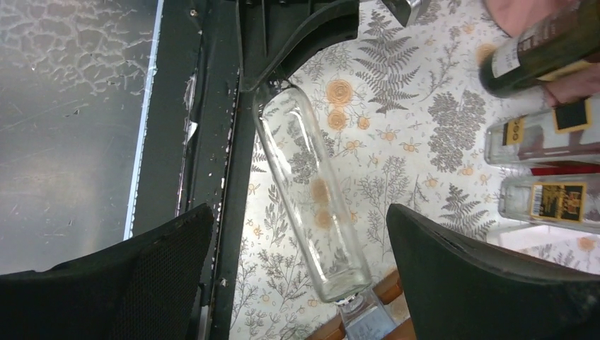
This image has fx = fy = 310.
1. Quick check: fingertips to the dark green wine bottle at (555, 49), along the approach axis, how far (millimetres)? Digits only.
236
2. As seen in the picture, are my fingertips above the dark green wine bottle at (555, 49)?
no
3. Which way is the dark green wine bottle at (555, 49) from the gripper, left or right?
right
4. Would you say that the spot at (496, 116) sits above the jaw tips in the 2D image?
yes
